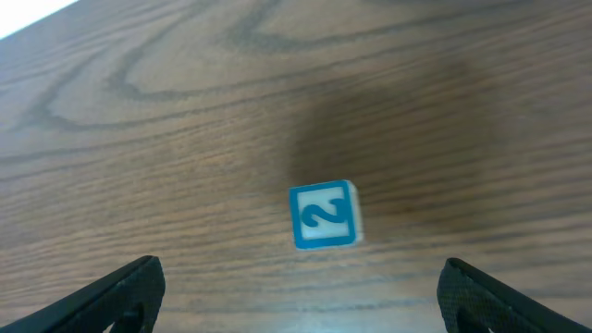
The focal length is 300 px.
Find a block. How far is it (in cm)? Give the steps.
Location: (324, 203)
Edges: (321, 183), (330, 247)
Apparent size = √((330 − 321)² + (247 − 183)²) = 65 px
Real size ≈ 2.9 cm
Distance from the camera = focal length × real size ÷ apparent size = 300 × 2.9 ÷ 65 = 13.4 cm
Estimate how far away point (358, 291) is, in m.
0.157
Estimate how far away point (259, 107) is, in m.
0.195
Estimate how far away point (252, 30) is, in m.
0.207
